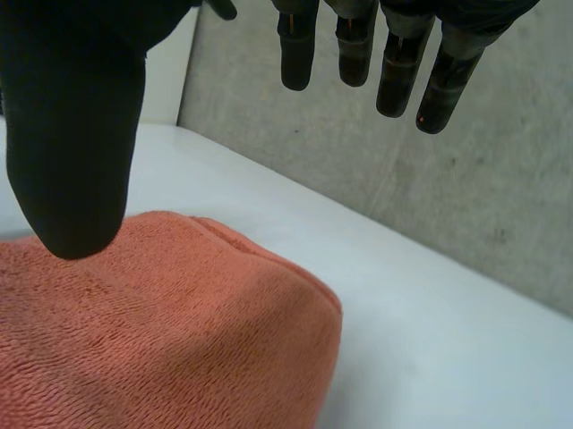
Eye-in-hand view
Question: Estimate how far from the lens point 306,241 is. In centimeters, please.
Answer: approx. 49.1 centimeters

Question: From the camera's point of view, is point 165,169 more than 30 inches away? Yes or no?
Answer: no

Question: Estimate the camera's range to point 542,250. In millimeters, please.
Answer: approx. 524 millimeters

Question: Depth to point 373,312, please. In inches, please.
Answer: approx. 14.8 inches

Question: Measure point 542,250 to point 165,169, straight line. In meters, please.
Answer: approx. 0.600 meters

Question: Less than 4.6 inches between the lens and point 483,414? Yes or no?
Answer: no

